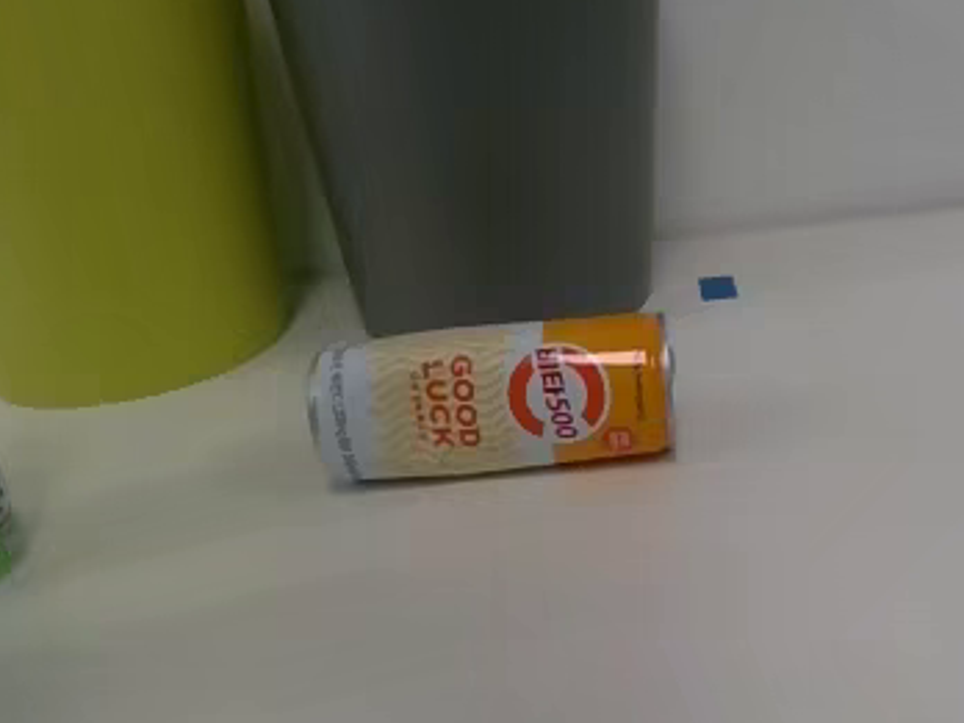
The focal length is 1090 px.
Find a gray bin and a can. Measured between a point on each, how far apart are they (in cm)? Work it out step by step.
Gray bin: at (466, 62), depth ~ 45.8 cm
Can: at (491, 403), depth ~ 39.2 cm
Difference in the image plane ~ 14.9 cm
Depth difference = 45.8 - 39.2 = 6.6 cm
Distance = sqrt(difference in the image plane**2 + depth difference**2) = sqrt(14.9**2 + 6.6**2) = 16.3 cm
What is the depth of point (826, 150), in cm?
66.3
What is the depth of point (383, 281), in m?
0.533
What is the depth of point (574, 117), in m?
0.486
